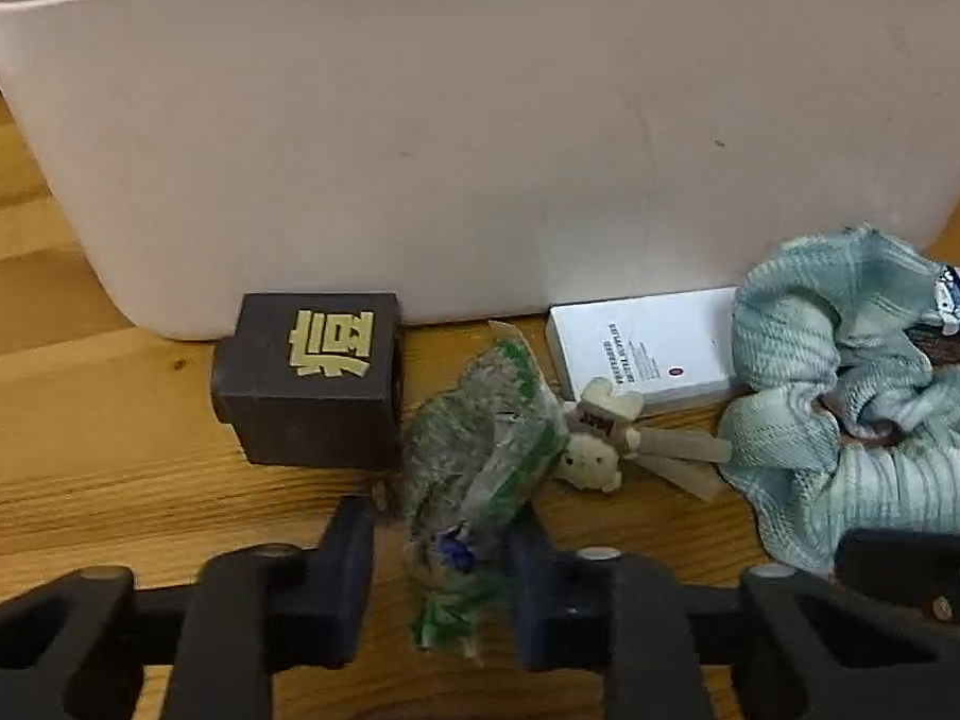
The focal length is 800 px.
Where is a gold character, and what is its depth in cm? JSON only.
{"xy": [331, 344], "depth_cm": 18.3}
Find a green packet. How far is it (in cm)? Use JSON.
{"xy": [476, 463], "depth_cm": 14.3}
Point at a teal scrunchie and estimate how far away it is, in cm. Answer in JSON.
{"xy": [853, 399], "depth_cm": 17.0}
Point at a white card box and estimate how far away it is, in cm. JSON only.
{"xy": [640, 357], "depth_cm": 19.8}
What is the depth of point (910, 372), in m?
0.17
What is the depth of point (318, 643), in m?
0.10
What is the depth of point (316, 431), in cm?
18.4
